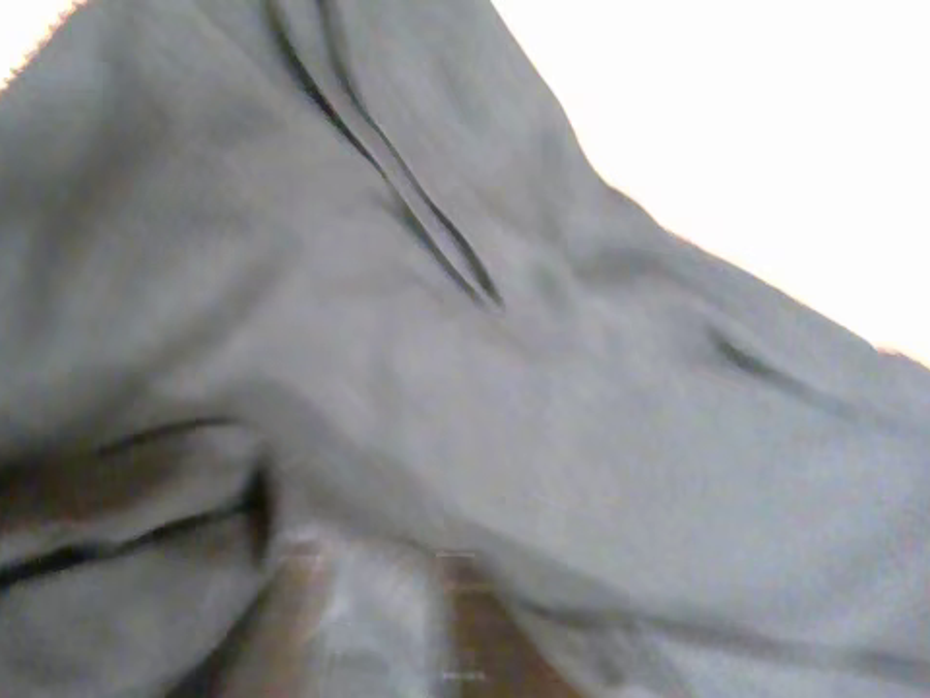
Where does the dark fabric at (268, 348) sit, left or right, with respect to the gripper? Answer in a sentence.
To line up with the dark fabric, the gripper must shift left.
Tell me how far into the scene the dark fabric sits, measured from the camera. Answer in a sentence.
In camera coordinates, the dark fabric has a depth of 8 inches.
